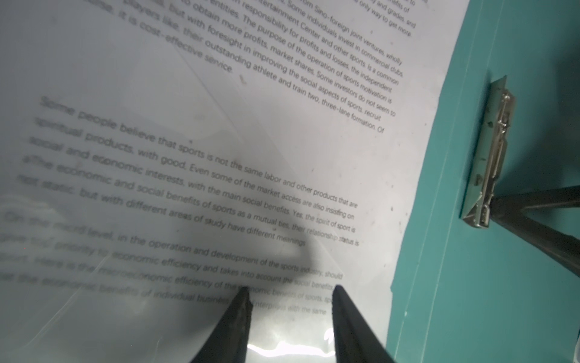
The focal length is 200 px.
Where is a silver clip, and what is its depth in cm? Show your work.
Position in the image: (492, 144)
Edge pixels: (473, 226), (505, 87)
Size in the image = √((505 - 473)² + (226 - 87)²) = 143 px
Real size ≈ 9.3 cm
Depth = focal length · real size / size in the image = 200 · 9.3 / 143 = 13.0 cm
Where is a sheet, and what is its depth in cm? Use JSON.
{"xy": [214, 136], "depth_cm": 8.9}
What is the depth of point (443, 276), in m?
0.140
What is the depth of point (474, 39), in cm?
13.8
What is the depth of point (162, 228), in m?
0.084
